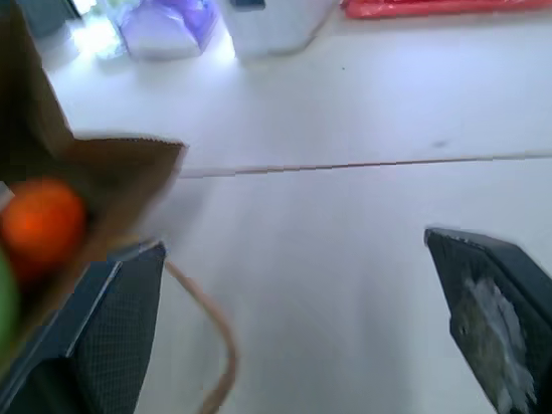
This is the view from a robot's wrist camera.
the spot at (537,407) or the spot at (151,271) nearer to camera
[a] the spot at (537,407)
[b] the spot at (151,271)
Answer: [a] the spot at (537,407)
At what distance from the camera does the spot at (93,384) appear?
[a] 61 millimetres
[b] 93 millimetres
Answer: [a] 61 millimetres
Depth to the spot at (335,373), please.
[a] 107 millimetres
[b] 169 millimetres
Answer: [b] 169 millimetres
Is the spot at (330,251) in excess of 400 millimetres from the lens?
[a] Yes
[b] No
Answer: [b] No
